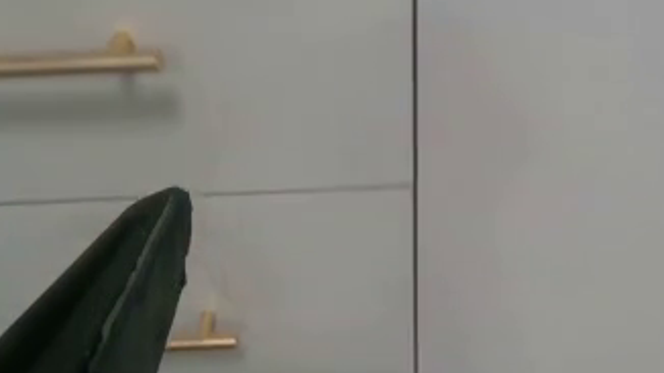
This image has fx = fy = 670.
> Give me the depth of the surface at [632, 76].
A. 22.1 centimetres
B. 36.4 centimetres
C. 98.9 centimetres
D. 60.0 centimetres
B. 36.4 centimetres
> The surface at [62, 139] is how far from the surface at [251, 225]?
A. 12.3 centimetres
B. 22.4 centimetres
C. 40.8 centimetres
A. 12.3 centimetres
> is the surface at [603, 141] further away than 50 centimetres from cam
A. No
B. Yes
A. No
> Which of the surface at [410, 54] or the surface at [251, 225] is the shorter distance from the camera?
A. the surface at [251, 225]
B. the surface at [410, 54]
B. the surface at [410, 54]
